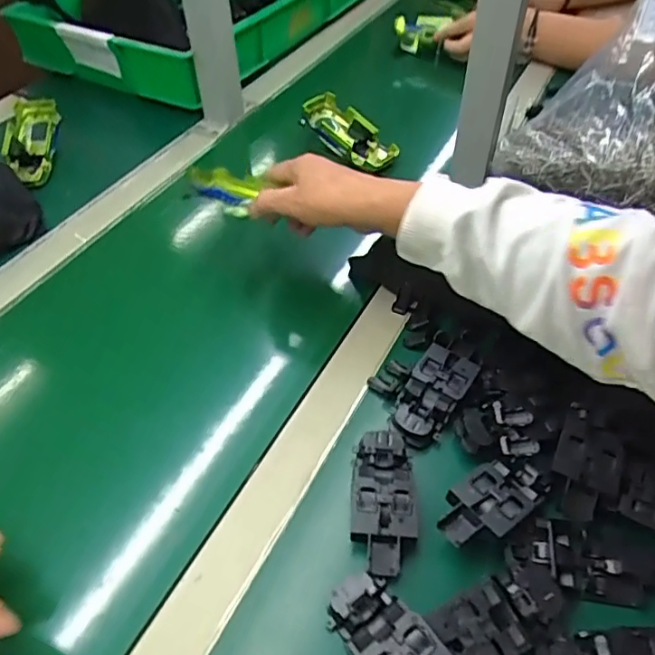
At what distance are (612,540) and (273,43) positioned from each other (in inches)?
35.33

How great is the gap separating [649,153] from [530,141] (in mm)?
115

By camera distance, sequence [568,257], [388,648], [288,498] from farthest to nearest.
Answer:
[288,498]
[568,257]
[388,648]

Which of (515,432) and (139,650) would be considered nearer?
(139,650)

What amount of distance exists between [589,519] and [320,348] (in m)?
0.321

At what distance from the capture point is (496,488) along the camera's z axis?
14.85 inches

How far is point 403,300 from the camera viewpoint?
1.698ft

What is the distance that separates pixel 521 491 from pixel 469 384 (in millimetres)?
93

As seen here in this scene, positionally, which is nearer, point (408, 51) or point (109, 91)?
point (109, 91)

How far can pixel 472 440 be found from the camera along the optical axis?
1.334 feet

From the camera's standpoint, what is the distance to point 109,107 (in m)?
0.863

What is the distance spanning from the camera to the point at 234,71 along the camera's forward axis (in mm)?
715

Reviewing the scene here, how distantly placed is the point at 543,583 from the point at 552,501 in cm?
6.0

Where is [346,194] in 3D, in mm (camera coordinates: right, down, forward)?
(15, -104, 440)

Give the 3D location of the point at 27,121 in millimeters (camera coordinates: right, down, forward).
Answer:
(-390, -267, 728)

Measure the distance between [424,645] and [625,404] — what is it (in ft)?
0.718

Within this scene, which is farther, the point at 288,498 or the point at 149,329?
the point at 149,329

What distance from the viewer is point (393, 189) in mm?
426

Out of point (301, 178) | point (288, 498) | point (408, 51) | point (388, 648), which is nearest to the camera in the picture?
point (388, 648)

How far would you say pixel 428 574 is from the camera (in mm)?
367

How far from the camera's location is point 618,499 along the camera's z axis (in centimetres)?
37.0

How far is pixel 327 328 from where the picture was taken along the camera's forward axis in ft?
2.018

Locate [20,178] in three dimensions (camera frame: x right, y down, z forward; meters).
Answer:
(-0.366, -0.177, 0.667)
